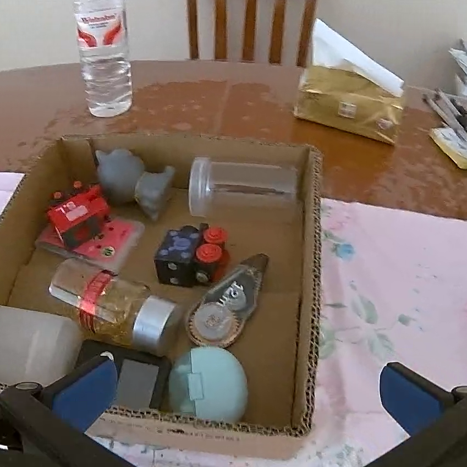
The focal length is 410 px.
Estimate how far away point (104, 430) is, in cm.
23.5
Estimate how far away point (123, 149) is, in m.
0.339
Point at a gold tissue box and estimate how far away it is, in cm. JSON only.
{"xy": [348, 102], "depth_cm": 45.1}
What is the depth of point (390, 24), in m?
1.045
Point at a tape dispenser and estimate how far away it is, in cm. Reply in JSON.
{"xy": [227, 303], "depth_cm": 29.5}
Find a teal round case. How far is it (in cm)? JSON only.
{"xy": [208, 383], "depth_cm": 25.3}
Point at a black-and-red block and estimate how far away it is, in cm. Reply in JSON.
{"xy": [188, 253], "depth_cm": 30.3}
